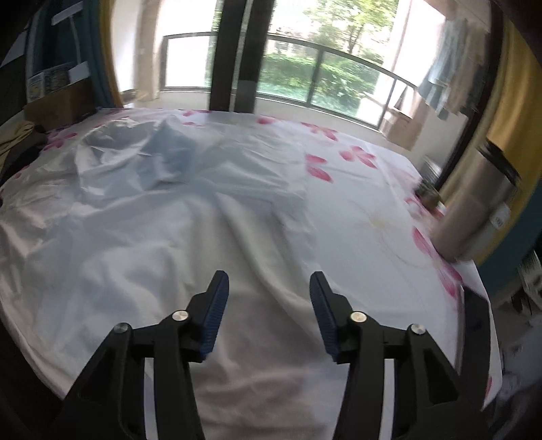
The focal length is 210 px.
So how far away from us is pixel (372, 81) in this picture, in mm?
1436mm.
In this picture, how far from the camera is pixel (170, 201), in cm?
22cm.
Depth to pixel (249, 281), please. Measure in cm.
17cm.
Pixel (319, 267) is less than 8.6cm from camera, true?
No.
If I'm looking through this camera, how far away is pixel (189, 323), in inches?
3in.
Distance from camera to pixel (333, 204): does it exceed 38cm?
No.
